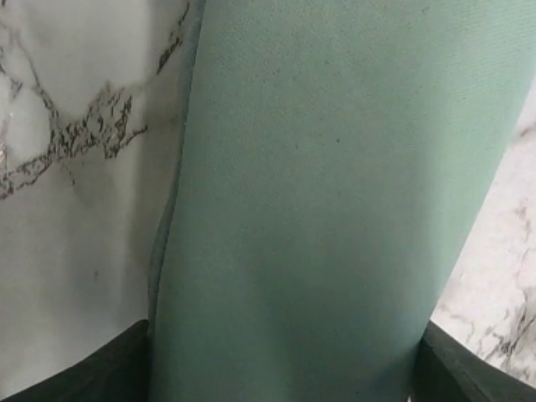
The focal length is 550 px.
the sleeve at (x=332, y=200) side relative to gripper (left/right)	right
